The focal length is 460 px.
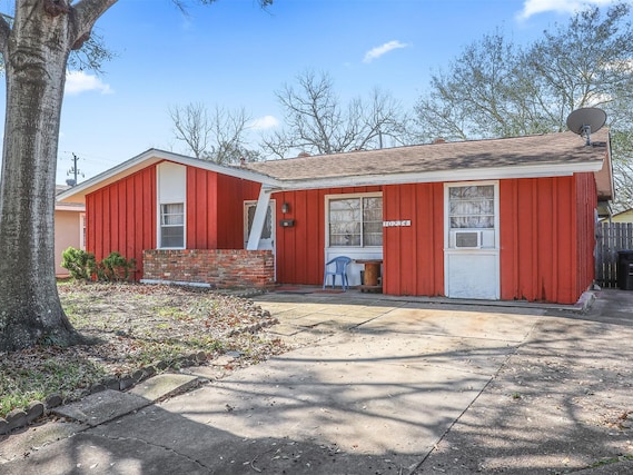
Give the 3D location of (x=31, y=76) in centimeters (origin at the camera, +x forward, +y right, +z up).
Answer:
(478, -294, 167)

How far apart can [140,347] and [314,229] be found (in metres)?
6.67

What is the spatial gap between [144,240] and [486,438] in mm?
11305

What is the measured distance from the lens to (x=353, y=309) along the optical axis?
7.82 m

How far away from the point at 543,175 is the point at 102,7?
23.2ft

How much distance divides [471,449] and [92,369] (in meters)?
3.24

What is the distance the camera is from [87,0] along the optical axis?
17.8 feet

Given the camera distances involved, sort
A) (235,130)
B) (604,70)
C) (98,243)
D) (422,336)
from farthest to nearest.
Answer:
(235,130) → (604,70) → (98,243) → (422,336)

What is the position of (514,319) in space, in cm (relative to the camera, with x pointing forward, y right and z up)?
(680, 296, -123)

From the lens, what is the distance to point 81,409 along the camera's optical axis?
3403mm

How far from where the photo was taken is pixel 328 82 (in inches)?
1120

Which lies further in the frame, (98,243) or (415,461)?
(98,243)

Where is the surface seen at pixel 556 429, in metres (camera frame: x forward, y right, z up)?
(2.99, 1.58, -1.27)

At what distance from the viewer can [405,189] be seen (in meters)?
9.26

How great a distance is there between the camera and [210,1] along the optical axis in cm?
853

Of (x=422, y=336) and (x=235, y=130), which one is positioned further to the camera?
(x=235, y=130)

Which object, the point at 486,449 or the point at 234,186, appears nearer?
the point at 486,449

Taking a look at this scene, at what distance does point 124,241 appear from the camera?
12.9 meters

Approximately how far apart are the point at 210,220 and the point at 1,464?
8.92 m

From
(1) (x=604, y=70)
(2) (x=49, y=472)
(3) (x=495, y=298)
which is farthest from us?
(1) (x=604, y=70)

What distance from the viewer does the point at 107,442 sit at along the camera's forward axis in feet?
9.65

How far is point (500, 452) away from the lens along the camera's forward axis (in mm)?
2686

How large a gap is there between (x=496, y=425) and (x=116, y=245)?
12.2m
